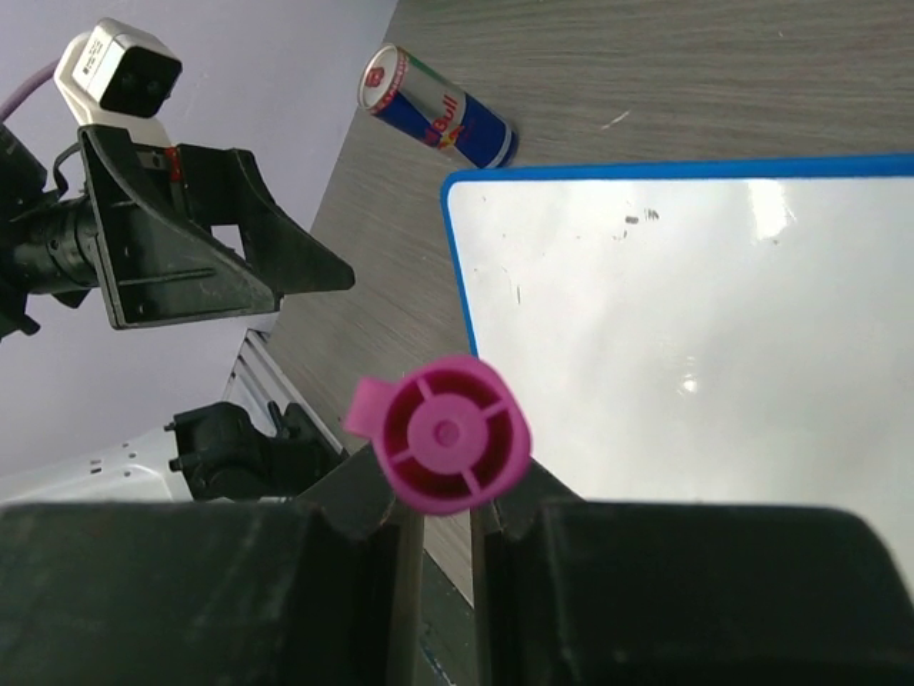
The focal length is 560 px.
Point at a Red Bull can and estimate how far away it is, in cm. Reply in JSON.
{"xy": [436, 107], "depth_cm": 42.4}
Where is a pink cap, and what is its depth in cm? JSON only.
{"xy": [444, 433], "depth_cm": 6.7}
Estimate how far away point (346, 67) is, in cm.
75.0
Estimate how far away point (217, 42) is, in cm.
65.9
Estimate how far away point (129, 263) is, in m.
0.282
